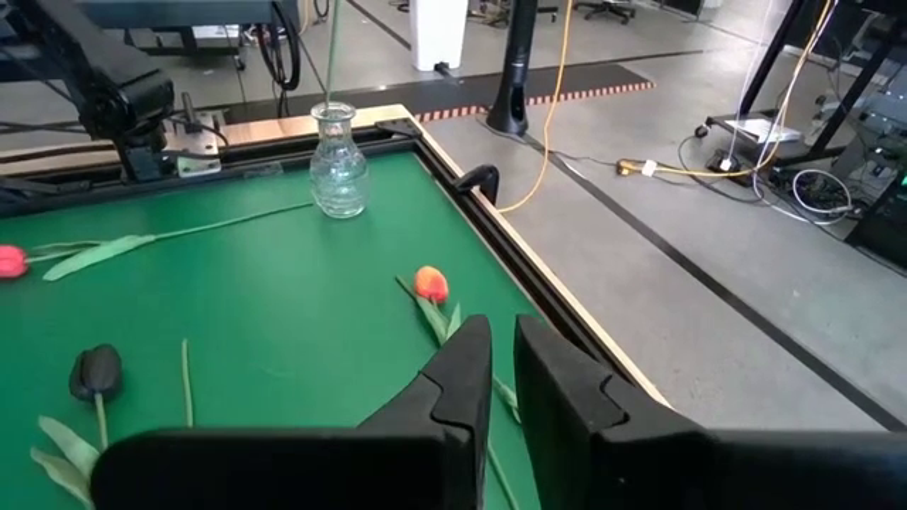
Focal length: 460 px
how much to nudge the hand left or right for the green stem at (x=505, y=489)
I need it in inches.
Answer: right: 1.0 inches
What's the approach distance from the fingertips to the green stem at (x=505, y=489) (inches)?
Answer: around 6.6 inches
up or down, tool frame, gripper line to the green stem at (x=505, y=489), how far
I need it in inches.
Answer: down: 9.1 inches
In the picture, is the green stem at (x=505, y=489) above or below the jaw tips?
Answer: below
